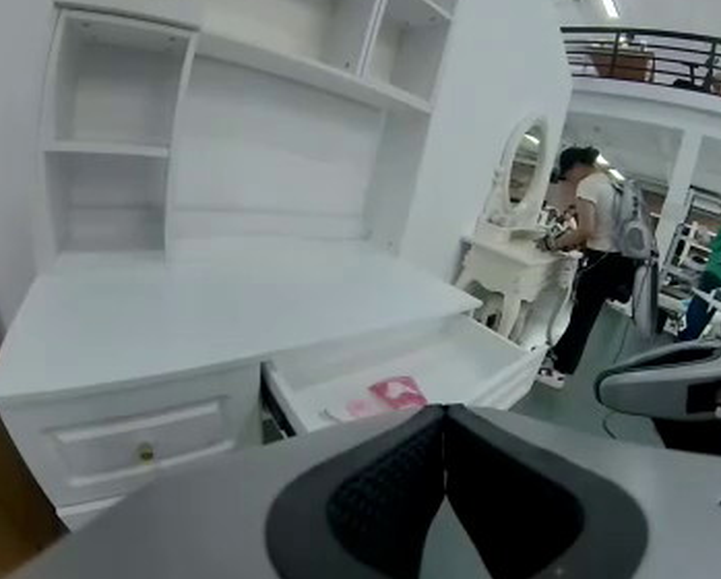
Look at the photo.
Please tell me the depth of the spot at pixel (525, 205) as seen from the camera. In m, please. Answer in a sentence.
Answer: The z-distance from the camera to the spot at pixel (525, 205) is 1.94 m.
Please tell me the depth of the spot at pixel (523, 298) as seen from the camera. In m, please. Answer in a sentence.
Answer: The z-distance from the camera to the spot at pixel (523, 298) is 1.52 m.
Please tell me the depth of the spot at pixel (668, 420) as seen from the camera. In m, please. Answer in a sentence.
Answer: The z-distance from the camera to the spot at pixel (668, 420) is 0.14 m.
